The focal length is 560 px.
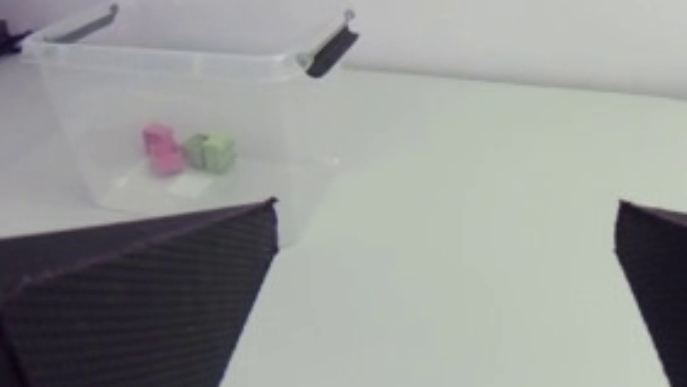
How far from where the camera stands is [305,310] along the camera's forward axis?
0.420m

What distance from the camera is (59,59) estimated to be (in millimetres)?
420

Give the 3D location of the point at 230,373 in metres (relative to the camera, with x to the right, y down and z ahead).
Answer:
(-0.082, 0.127, 0.370)

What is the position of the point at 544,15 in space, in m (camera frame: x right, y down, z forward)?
(0.272, -0.240, 0.691)

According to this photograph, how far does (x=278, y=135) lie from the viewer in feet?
1.331

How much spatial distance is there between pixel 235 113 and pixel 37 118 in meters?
0.497

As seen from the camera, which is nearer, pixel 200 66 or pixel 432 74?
pixel 200 66

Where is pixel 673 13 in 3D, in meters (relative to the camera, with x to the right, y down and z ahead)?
(0.444, -0.233, 0.624)

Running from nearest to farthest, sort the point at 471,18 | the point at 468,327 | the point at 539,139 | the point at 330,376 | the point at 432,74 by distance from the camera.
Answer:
1. the point at 330,376
2. the point at 468,327
3. the point at 539,139
4. the point at 471,18
5. the point at 432,74

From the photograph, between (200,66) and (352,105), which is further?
(352,105)

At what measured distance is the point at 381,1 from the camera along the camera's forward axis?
29.92 inches

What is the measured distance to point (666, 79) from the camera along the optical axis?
68.1 centimetres

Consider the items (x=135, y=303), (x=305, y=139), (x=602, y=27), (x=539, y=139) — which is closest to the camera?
(x=135, y=303)

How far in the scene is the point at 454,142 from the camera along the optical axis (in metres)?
0.621

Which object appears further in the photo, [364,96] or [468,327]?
[364,96]

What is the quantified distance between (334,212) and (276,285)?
0.355ft

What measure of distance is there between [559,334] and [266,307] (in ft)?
0.711

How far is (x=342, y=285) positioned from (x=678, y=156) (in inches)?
16.11

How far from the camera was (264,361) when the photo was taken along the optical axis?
0.378m

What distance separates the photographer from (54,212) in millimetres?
533

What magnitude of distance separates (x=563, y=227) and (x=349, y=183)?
0.216m

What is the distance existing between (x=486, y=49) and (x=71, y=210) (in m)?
0.582

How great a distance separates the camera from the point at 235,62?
36.7 centimetres
